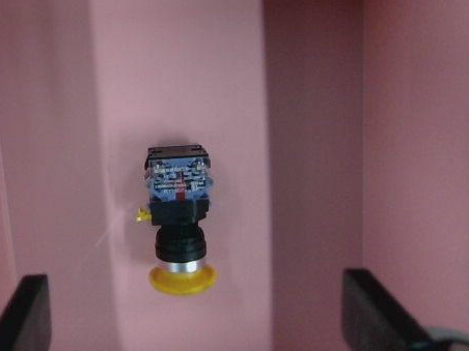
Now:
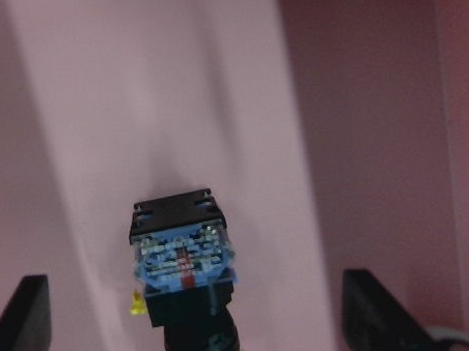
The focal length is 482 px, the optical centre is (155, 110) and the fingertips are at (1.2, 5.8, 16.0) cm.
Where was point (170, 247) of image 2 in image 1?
[173, 171]
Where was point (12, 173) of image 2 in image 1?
[70, 114]
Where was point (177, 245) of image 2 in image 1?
[178, 170]
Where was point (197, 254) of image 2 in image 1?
[189, 178]
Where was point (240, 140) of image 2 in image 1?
[225, 114]
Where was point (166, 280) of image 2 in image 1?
[166, 193]
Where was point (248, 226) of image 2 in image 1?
[222, 175]
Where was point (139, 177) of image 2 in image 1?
[155, 129]
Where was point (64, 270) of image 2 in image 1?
[92, 191]
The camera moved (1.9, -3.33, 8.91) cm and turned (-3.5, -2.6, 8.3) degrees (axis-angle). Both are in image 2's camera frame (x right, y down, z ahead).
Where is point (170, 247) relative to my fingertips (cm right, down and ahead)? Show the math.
Same point in image 1: (173, 171)
Lens distortion: small
Without the rotation = (173, 171) rotated by (3.5, 2.6, -8.3) degrees = (201, 137)
Disparity in y = 137 - 247 = -110 px
Pixels from centre = 137 - 110 = 27 px
Depth = (focal length * move down - pixels from centre * move ahead) / disparity = (482 * (-3.33) - 27 * 8.91) / (-110) = (-1605.06 - 240.57) / (-110) = -1845.63 / (-110) = 16.8 cm
Right of the camera = (x - centre x) * depth / focal length = (170 - 155) * 16.8 / 482 = 0.5 cm
Down from the camera = (y - centre y) * depth / focal length = (247 - 110) * 16.8 / 482 = 4.8 cm
From the fingertips = (right, down, depth) - fingertips = (0.5, 4.8, 16.8) - (1.2, 5.8, 16.0) = (-0.7, -1.0, 0.8) cm
If I closed now, would that point be between the fingertips? maybe
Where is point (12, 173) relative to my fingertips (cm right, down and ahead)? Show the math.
Same point in image 1: (70, 114)
Lens distortion: small
Without the rotation = (70, 114) rotated by (3.5, 2.6, -8.3) degrees = (92, 95)
Disparity in x = 92 - 12 = 80 px
Pixels from centre = 92 - 155 = -63 px
Depth = (focal length * move right - pixels from centre * move ahead) / disparity = (482 * 1.9 - (-63) * 8.91) / 80 = (915.8 - (-561.33)) / 80 = 1477.13 / 80 = 18.5 cm
Right of the camera = (x - centre x) * depth / focal length = (12 - 155) * 18.5 / 482 = -5.5 cm
Down from the camera = (y - centre y) * depth / focal length = (173 - 110) * 18.5 / 482 = 2.4 cm
From the fingertips = (right, down, depth) - fingertips = (-5.5, 2.4, 18.5) - (1.2, 5.8, 16.0) = (-6.7, -3.4, 2.5) cm
If I closed now, would that point be between the fingertips? no
